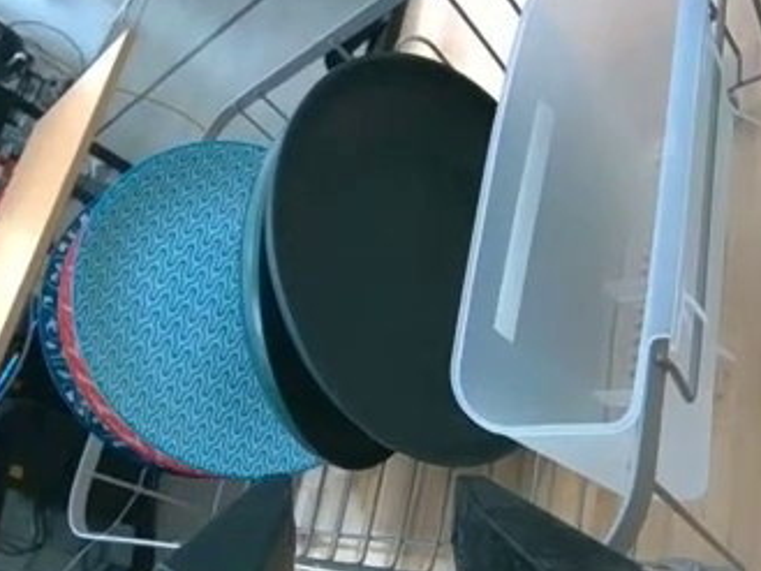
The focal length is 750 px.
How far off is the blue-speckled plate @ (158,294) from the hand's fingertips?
My estimate: 359 millimeters.
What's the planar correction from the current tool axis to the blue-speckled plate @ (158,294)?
It's 101 millimeters to the left and 53 millimeters down in the gripper's frame.
